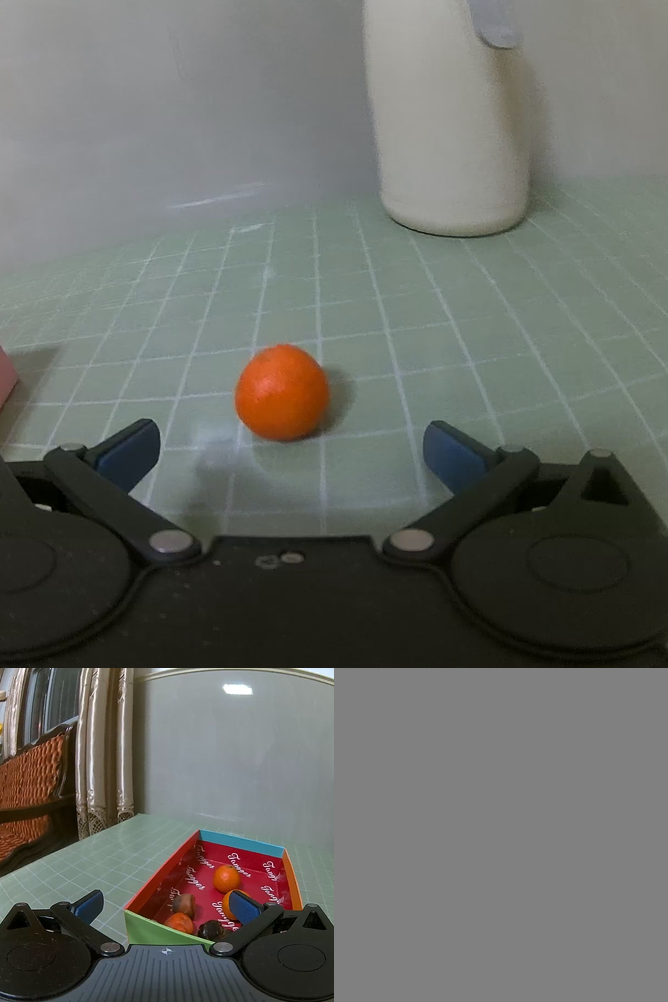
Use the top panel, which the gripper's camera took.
[INFO] the green tabletop at 495,349 camera distance (cm): 18.4
[INFO] the loose orange at 282,392 grasp width (cm): 3.7
[INFO] nearest pick (the white jug at 449,102, the loose orange at 282,392): loose orange
